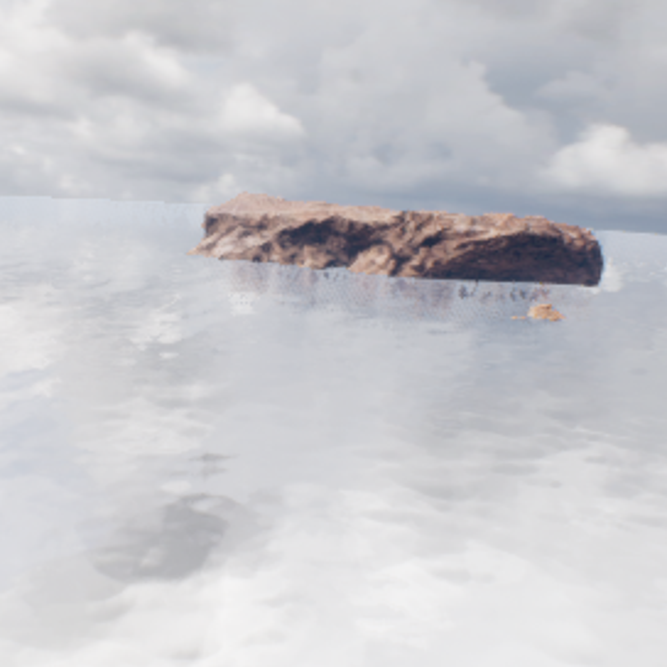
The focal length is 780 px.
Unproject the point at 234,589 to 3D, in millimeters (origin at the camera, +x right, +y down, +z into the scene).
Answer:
(-5928, 14386, 44490)

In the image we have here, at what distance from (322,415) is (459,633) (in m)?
35.9

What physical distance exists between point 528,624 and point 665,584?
11.4 metres

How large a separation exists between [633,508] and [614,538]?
21.2 feet

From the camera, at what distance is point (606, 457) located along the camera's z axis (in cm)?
7425

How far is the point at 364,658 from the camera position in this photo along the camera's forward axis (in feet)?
131

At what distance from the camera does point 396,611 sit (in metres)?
44.7

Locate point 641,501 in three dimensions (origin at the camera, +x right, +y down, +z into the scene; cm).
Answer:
(2250, 1257, 6485)

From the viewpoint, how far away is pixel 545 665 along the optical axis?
4173 cm

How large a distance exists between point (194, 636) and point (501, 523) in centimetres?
2574

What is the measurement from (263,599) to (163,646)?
7.06m

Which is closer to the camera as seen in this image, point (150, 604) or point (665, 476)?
point (150, 604)

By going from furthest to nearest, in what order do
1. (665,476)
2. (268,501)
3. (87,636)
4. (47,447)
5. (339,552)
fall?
(665,476)
(47,447)
(268,501)
(339,552)
(87,636)

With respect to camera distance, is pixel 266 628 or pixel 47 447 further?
pixel 47 447

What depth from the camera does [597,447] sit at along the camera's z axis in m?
76.7

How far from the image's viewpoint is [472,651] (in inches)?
1655

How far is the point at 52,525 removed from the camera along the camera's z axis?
48917 millimetres

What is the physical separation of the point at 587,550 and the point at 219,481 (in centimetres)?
2530

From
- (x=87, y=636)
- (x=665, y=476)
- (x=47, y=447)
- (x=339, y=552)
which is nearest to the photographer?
(x=87, y=636)

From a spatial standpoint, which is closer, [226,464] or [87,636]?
[87,636]

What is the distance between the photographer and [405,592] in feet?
154

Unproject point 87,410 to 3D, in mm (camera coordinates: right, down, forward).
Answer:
(-23618, 7281, 71662)

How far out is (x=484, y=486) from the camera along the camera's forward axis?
64.2m
